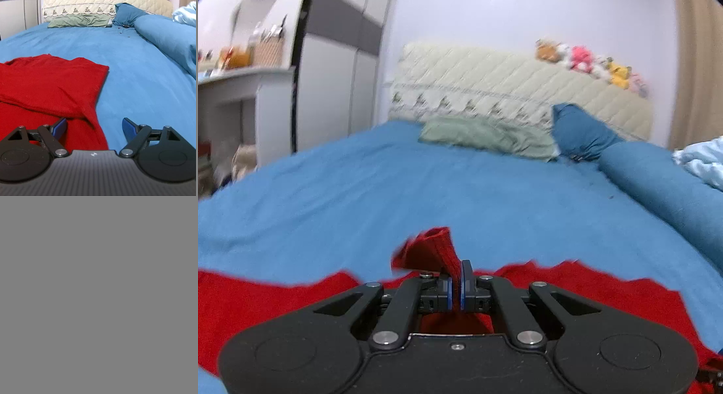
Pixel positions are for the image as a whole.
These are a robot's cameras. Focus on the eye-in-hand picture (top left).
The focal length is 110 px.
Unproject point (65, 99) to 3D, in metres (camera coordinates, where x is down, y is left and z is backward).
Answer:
(0.003, 0.056, -0.186)

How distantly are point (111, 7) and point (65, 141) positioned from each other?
4.657 ft

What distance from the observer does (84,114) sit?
15.2 cm

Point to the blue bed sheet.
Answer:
(144, 84)

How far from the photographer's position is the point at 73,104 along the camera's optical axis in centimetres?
17.0

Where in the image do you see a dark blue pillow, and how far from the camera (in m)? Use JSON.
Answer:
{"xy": [128, 13], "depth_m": 0.937}

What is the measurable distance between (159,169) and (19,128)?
0.105 m

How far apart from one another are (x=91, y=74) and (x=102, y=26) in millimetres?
909

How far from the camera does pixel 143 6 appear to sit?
3.019 feet

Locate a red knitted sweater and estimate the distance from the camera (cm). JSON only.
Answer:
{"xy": [34, 84], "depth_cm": 20.9}

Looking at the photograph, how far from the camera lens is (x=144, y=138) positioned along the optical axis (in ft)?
0.240

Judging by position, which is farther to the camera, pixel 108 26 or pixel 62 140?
pixel 108 26

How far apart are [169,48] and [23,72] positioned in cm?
51.6

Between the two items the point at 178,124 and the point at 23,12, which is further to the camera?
the point at 23,12

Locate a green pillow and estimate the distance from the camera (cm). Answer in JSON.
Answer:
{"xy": [81, 21], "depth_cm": 88.2}

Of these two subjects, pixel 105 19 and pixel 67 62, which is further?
pixel 105 19

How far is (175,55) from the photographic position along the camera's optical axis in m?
0.324

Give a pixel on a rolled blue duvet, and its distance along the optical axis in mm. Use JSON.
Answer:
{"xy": [179, 45], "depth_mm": 279}

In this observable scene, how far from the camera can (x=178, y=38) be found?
28.2cm

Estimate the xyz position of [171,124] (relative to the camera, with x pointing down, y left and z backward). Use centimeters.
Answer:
(5.0, -14.1, -17.7)

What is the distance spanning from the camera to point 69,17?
889mm

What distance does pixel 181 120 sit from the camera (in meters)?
0.182
